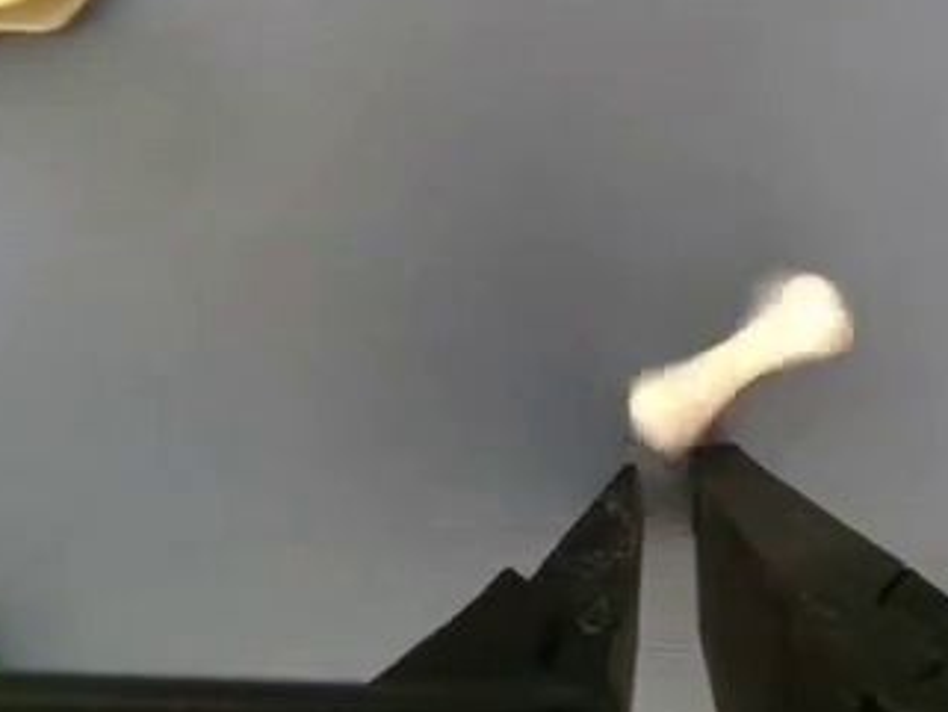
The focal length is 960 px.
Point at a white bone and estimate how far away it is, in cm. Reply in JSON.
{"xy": [798, 329], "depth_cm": 10.2}
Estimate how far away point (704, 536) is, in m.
0.10
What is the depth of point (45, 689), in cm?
3.5
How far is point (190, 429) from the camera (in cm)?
10.1
